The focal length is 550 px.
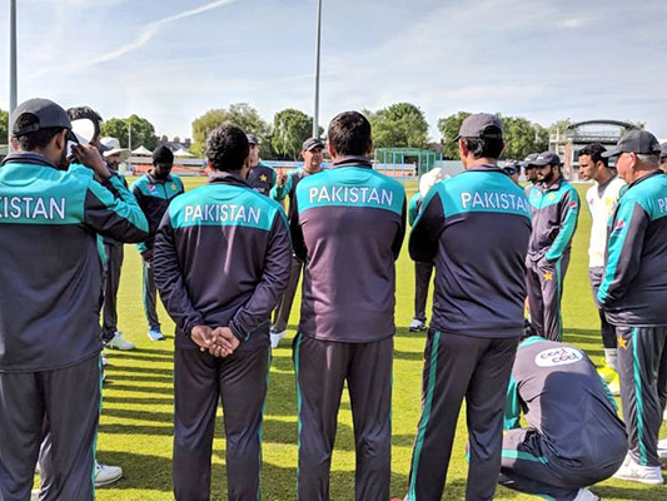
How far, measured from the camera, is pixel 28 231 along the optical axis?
8.31ft

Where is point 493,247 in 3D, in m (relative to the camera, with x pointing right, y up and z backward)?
(0.90, 0.02, -3.10)

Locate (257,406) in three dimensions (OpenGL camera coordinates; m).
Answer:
(-0.42, -0.86, -3.03)

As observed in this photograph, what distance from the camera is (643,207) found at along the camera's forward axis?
3676 millimetres

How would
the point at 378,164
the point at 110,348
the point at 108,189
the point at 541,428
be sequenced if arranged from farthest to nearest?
the point at 378,164, the point at 110,348, the point at 541,428, the point at 108,189

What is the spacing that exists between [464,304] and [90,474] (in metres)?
2.18

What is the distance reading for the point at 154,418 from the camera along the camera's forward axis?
4677 millimetres

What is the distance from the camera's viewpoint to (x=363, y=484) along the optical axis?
3102mm

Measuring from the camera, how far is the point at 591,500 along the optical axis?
136 inches

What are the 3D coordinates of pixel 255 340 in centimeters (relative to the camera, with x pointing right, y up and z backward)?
(-43, -49, -301)

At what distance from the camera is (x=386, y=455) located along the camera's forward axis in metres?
3.10

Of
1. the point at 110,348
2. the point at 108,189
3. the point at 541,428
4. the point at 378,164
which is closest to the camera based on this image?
the point at 108,189

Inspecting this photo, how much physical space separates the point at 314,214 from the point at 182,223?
2.36 feet

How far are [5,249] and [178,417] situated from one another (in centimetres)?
125

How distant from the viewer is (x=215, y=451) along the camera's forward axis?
4167 mm

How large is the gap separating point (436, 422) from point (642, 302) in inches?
68.3

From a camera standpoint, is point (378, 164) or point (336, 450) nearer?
point (336, 450)

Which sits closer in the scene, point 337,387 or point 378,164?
point 337,387

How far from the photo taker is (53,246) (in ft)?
8.43

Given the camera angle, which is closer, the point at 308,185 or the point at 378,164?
the point at 308,185

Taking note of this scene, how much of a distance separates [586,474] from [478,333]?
1.19m

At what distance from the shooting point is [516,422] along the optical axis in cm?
424

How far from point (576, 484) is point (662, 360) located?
1195 mm
